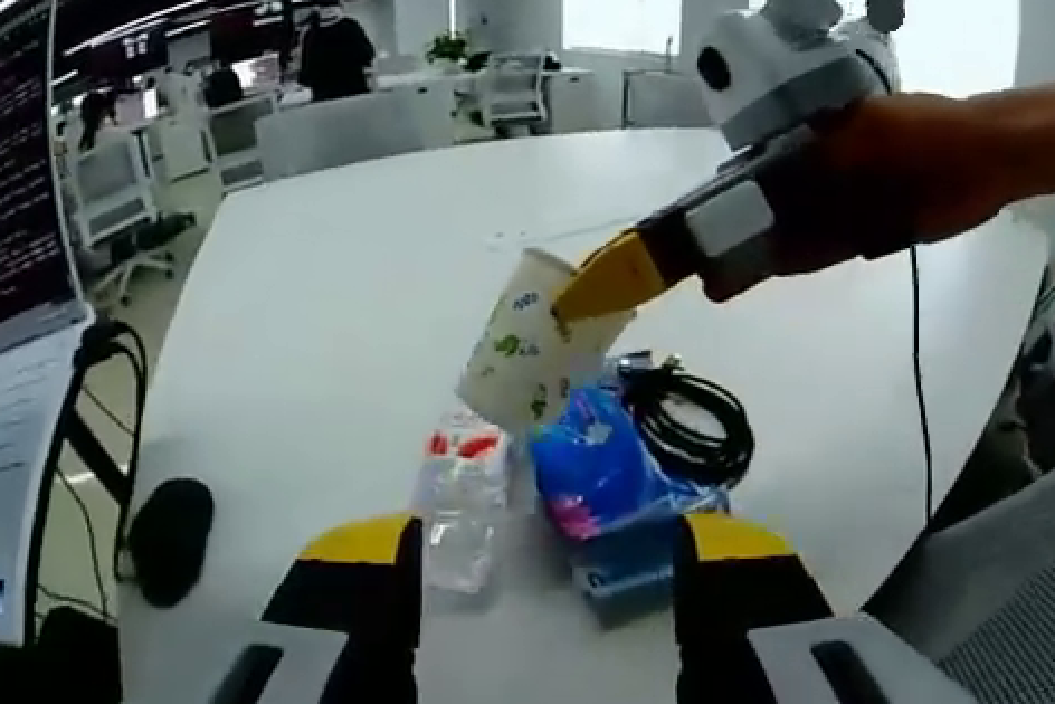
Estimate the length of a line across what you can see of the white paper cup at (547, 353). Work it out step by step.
Actual size ≈ 5.3 cm
Opposite edges: (490, 317), (586, 378)
Size in the image = √((586 - 490)² + (378 - 317)²) = 114 px
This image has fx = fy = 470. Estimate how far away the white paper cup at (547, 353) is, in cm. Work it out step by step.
Distance from the camera = focal length · actual size / size in the image = 470 · 5.3 / 114 = 21.9 cm
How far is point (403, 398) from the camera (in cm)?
38.0
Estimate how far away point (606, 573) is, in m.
0.235
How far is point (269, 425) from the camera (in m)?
0.341
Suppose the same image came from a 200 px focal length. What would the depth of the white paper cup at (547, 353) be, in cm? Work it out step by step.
Distance from the camera = focal length · actual size / size in the image = 200 · 5.3 / 114 = 9.3 cm
